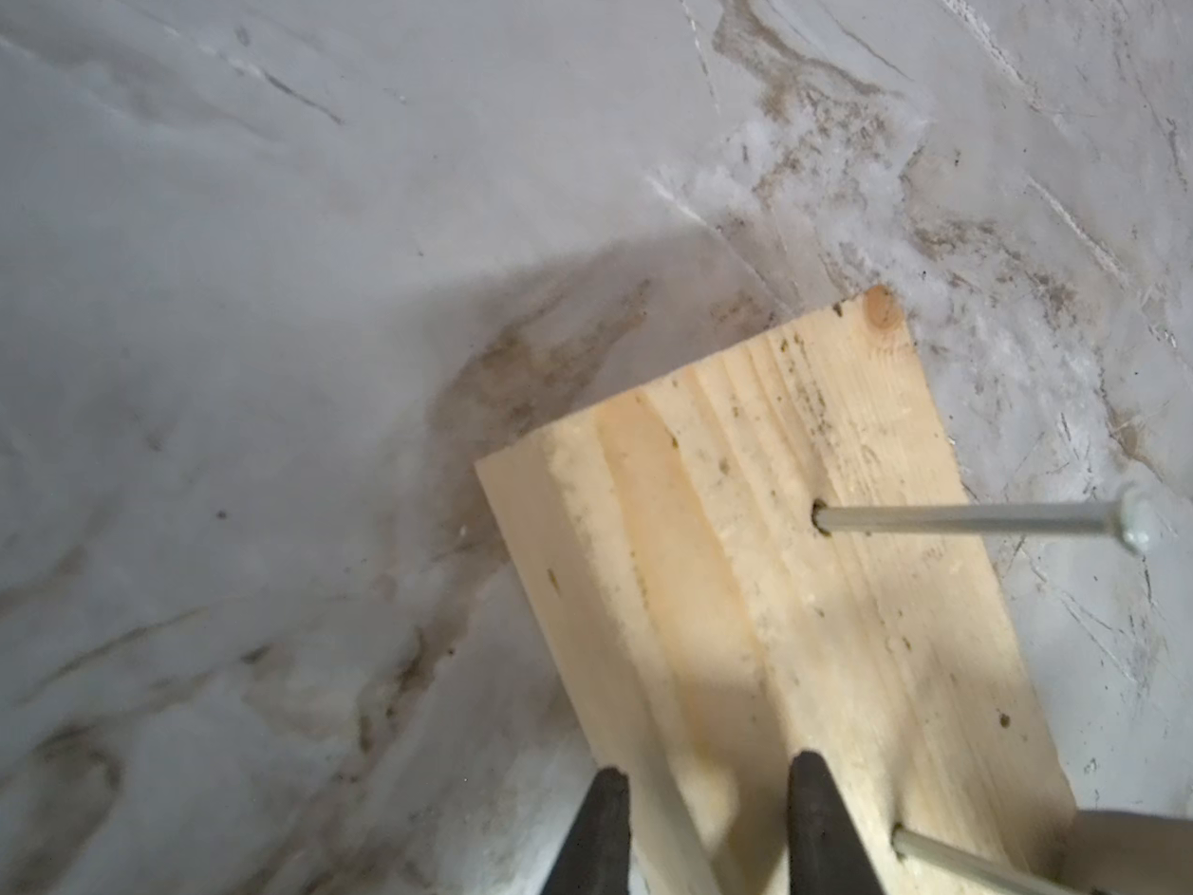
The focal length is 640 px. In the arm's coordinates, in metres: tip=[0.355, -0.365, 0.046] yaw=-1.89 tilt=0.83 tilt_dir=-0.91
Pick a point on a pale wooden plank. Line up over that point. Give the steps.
Pale wooden plank: at (770, 593)
Where the gripper would land: (684, 800)
Gap right in the picture ≈ 0.011 m
Gap up in the picture ≈ 0.029 m
Picture right, in the arm's axes = (cos(yaw), sin(yaw)) = (cos(-1.89), sin(-1.89)) = (-0.314, -0.949)
Picture up, in the arm's axes = (-sin(yaw), cos(yaw)) = (0.949, -0.314)
Move = gap right × picture right + gap up × picture up = 0.011 × (-0.314, -0.949) + 0.029 × (0.949, -0.314) = (0.024, -0.020) m
New position = tip + move = (0.355, -0.365) + (0.024, -0.020) = (0.379, -0.385) m
Length of the move = √(0.024² + (-0.020)²) = 0.031 m
Lined up before moving (within 0.02 m)? 0.031 ≥ 0.02, so no
